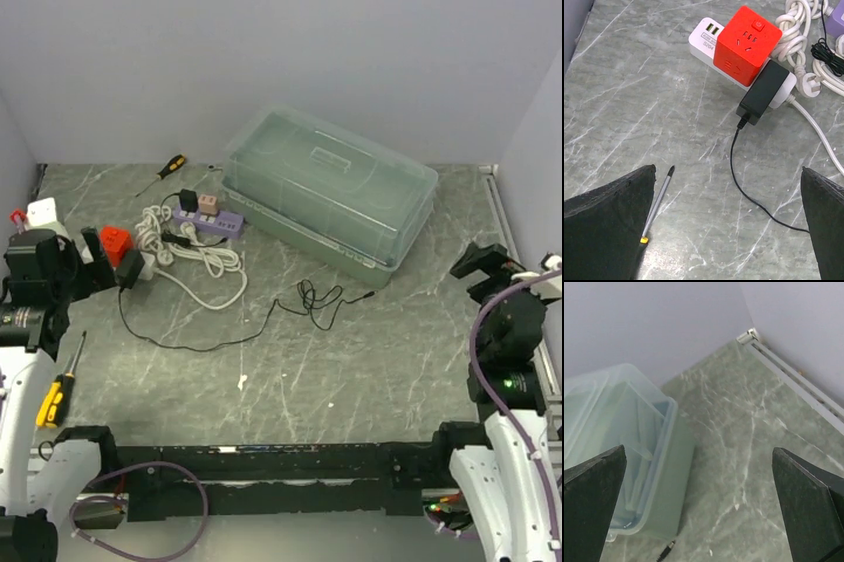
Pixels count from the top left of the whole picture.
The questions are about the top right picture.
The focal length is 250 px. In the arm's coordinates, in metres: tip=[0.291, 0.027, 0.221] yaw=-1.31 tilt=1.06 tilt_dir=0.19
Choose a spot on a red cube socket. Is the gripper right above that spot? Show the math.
Red cube socket: at (747, 45)
Spot straight below the gripper: (712, 178)
Gap right in the picture ≈ 0.030 m
Gap up in the picture ≈ 0.148 m
Picture right, in the arm's axes = (cos(yaw), sin(yaw)) = (cos(-1.31), sin(-1.31)) = (0.258, -0.966)
Picture up, in the arm's axes = (-sin(yaw), cos(yaw)) = (0.966, 0.258)
Move = gap right × picture right + gap up × picture up = 0.030 × (0.258, -0.966) + 0.148 × (0.966, 0.258) = (0.151, 0.009) m
Target = tip + move = (0.291, 0.027) + (0.151, 0.009) = (0.442, 0.036) m
Distance to move = √(0.151² + 0.009²) = 0.151 m
Lined up (within 0.02 m)? 0.151 ≥ 0.02, so no
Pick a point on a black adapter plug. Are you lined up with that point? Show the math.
Black adapter plug: at (763, 92)
Spot straight below the gripper: (712, 178)
Gap right in the picture ≈ 0.053 m
Gap up in the picture ≈ 0.101 m
Picture right, in the arm's axes = (cos(yaw), sin(yaw)) = (cos(-1.31), sin(-1.31)) = (0.258, -0.966)
Picture up, in the arm's axes = (-sin(yaw), cos(yaw)) = (0.966, 0.258)
Move = gap right × picture right + gap up × picture up = 0.053 × (0.258, -0.966) + 0.101 × (0.966, 0.258) = (0.111, -0.025) m
Target = tip + move = (0.291, 0.027) + (0.111, -0.025) = (0.402, 0.002) m
Distance to move = √(0.111² + (-0.025)²) = 0.114 m
Lined up (within 0.02 m)? 0.114 ≥ 0.02, so no
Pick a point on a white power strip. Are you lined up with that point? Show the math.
White power strip: at (703, 35)
Spot straight below the gripper: (712, 178)
Gap right in the picture ≈ -0.021 m
Gap up in the picture ≈ 0.194 m
Picture right, in the arm's axes = (cos(yaw), sin(yaw)) = (cos(-1.31), sin(-1.31)) = (0.258, -0.966)
Picture up, in the arm's axes = (-sin(yaw), cos(yaw)) = (0.966, 0.258)
Move = gap right × picture right + gap up × picture up = -0.021 × (0.258, -0.966) + 0.194 × (0.966, 0.258) = (0.182, 0.070) m
Target = tip + move = (0.291, 0.027) + (0.182, 0.070) = (0.473, 0.097) m
Distance to move = √(0.182² + 0.070²) = 0.195 m
Lined up (within 0.02 m)? 0.195 ≥ 0.02, so no
